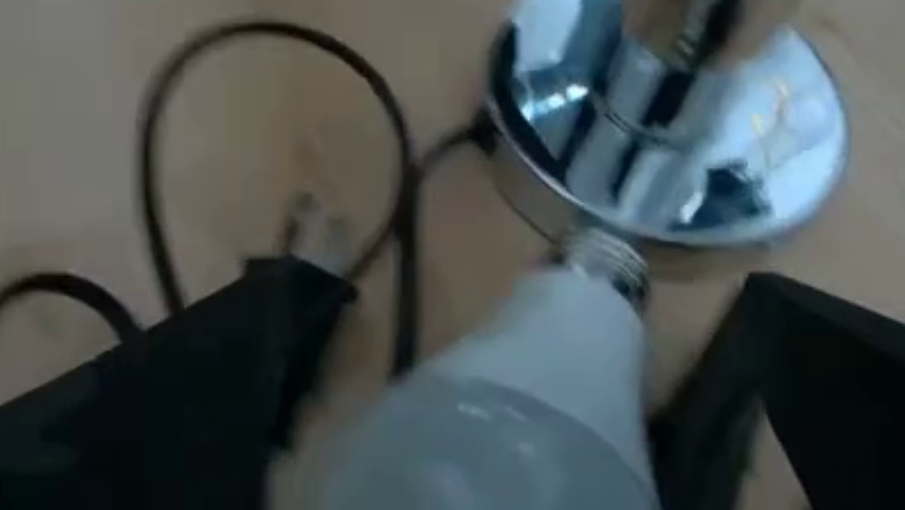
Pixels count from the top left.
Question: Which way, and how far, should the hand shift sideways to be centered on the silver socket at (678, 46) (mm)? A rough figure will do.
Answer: right 43

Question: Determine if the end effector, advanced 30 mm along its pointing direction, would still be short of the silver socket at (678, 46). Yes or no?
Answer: Yes

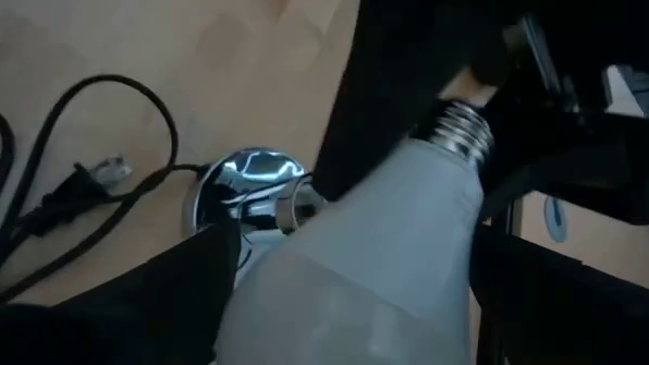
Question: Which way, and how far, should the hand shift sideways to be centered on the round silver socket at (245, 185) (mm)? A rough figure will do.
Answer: left 59

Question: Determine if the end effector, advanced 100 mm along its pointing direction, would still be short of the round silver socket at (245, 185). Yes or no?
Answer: Yes

